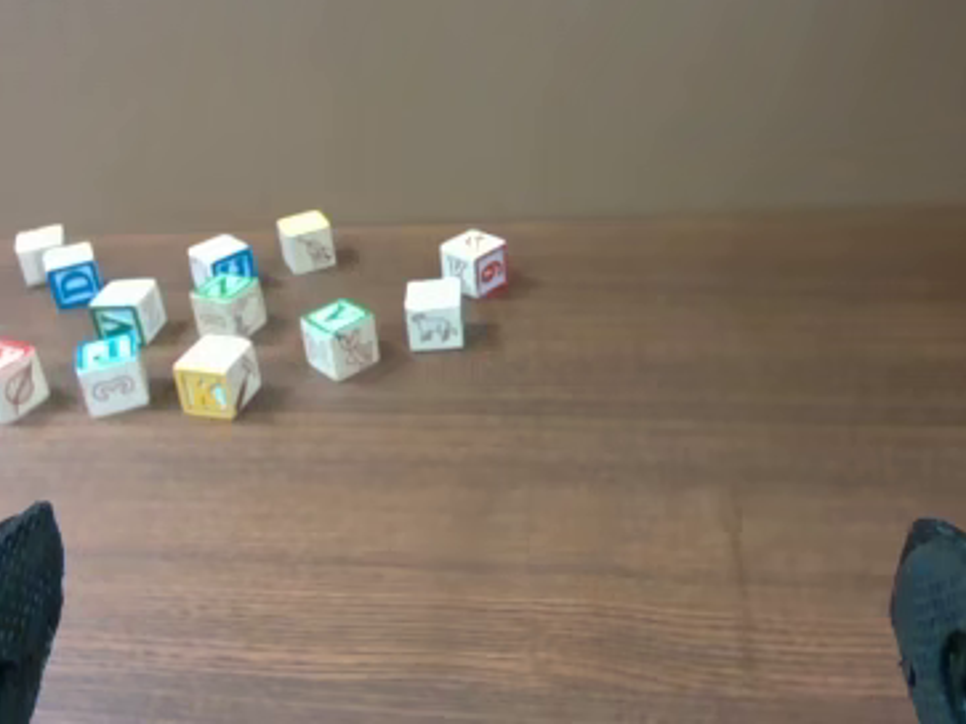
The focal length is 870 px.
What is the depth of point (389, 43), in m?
0.604
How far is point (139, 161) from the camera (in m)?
0.658
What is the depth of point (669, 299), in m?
0.522
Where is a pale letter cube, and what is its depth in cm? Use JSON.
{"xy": [341, 347], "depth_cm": 46.5}
